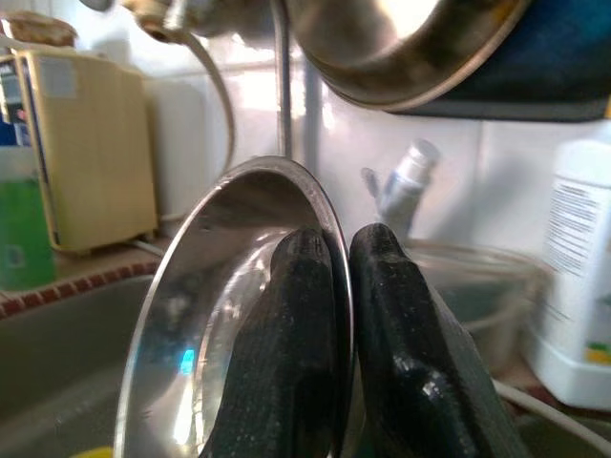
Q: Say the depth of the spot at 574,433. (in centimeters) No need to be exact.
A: 26 cm.
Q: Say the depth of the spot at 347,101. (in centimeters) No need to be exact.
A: 42 cm.
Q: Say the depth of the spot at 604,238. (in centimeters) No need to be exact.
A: 24 cm.
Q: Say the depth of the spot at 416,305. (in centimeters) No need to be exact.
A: 7 cm.
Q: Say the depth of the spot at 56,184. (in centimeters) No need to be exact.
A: 50 cm.
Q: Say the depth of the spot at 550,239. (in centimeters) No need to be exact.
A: 29 cm.
